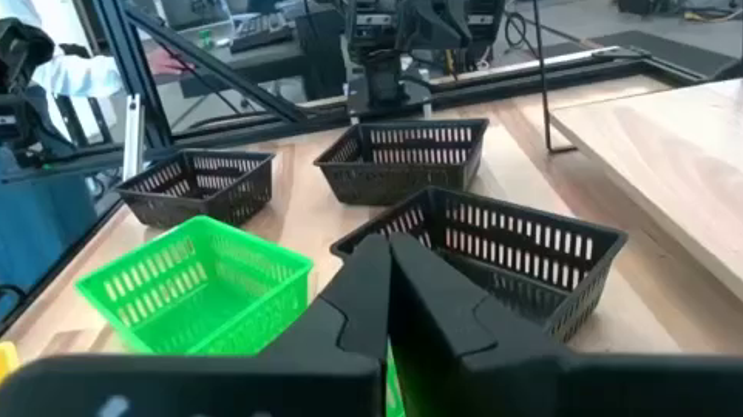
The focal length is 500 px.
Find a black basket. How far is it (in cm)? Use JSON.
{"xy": [529, 252], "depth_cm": 34.8}
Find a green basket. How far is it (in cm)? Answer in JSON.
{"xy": [200, 295], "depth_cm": 43.5}
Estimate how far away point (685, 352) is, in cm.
26.4
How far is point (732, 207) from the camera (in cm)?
30.7
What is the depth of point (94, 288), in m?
0.38
